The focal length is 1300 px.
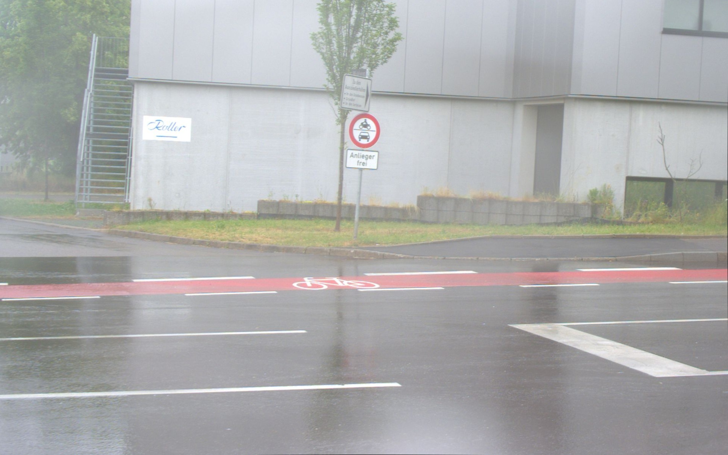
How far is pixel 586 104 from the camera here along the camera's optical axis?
2970cm

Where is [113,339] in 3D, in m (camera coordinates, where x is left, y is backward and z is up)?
(2.14, -11.21, -1.00)

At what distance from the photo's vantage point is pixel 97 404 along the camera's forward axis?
8.31m

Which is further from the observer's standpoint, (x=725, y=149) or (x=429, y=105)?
(x=429, y=105)

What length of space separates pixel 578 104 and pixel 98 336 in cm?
2064

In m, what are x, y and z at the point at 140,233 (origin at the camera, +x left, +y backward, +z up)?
(4.40, -25.89, -0.21)

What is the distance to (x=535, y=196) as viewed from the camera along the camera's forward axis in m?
34.0

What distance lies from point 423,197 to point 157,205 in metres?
6.97

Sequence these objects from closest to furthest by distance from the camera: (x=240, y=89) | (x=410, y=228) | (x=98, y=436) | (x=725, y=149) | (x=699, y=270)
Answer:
(x=98, y=436) < (x=699, y=270) < (x=410, y=228) < (x=725, y=149) < (x=240, y=89)

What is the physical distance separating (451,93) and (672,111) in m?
6.38

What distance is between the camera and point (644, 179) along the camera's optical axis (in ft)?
98.8

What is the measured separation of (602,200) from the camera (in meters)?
29.7

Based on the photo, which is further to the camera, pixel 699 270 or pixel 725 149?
pixel 725 149

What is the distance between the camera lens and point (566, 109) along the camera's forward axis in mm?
32538

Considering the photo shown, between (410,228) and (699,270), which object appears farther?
(410,228)

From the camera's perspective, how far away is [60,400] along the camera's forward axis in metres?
8.47

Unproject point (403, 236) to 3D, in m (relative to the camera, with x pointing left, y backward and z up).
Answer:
(-0.75, -23.30, -0.23)

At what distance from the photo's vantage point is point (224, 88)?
110ft

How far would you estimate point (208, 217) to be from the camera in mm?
28174

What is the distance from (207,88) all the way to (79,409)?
25.7m

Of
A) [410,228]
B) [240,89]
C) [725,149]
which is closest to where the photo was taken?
[410,228]

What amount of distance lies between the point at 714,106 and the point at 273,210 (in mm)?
10521

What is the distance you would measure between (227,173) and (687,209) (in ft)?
38.7
